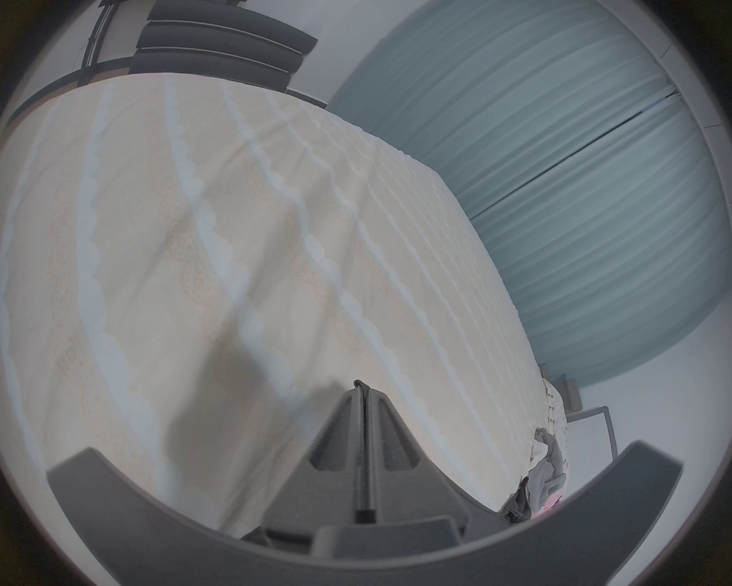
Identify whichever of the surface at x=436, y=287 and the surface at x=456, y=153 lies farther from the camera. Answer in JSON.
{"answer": "surface at x=456, y=153"}
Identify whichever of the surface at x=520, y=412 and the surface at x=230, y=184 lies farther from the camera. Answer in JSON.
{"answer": "surface at x=520, y=412"}
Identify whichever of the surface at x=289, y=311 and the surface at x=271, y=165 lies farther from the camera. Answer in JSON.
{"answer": "surface at x=271, y=165"}
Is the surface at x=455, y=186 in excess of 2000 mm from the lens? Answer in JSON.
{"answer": false}
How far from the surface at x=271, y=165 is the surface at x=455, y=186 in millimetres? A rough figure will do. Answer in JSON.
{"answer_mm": 1393}
